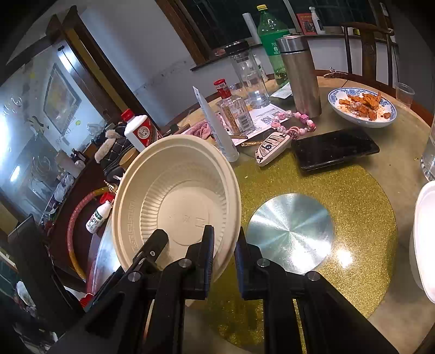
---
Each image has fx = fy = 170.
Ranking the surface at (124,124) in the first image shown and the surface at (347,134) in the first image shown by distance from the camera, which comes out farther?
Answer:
The surface at (124,124) in the first image shown.
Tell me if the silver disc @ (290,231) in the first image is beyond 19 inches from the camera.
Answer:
No.
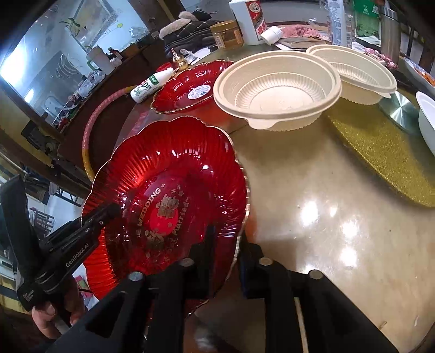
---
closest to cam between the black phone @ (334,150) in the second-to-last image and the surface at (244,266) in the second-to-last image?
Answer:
The surface at (244,266) in the second-to-last image.
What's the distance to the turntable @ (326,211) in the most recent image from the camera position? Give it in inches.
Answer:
Roughly 6.0 inches.
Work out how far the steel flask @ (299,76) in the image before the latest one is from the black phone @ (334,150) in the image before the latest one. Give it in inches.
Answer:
Roughly 6.7 inches.
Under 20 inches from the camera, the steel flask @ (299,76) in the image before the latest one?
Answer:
Yes.
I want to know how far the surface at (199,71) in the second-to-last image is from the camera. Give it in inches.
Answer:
Roughly 49.2 inches.
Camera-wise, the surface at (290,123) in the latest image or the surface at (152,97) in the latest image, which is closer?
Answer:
The surface at (290,123) in the latest image.
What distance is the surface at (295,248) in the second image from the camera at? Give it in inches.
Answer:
Roughly 5.9 inches.
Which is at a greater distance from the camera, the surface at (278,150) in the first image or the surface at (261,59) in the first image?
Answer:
The surface at (261,59) in the first image.
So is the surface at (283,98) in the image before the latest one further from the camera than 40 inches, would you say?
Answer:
No.
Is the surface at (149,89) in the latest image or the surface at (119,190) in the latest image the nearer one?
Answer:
The surface at (119,190) in the latest image.
